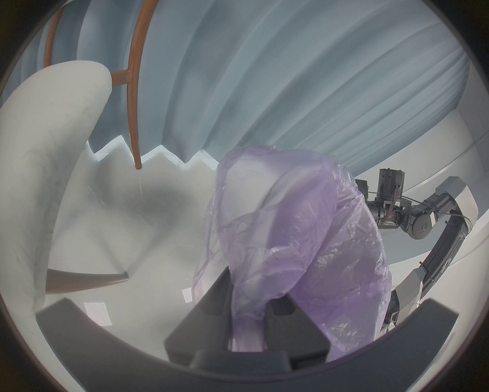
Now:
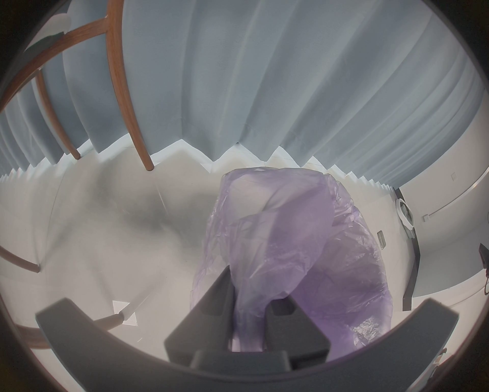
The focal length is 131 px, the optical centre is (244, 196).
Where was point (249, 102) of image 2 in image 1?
[212, 125]
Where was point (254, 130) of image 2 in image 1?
[214, 142]
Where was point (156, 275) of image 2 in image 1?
[150, 240]
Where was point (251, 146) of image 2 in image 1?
[211, 152]
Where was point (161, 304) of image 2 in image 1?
[155, 260]
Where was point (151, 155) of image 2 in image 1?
[141, 156]
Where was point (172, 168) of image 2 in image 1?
[155, 167]
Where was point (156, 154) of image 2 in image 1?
[144, 156]
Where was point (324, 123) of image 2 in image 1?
[263, 139]
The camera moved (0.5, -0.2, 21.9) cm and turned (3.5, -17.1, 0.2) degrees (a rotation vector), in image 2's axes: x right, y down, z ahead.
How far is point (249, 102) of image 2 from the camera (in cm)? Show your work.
In image 1: (212, 125)
Lens distortion: too large to triangulate
Depth: about 32.9 cm
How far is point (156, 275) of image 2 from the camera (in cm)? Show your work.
In image 1: (150, 240)
Lens distortion: too large to triangulate
Depth: about 24.7 cm
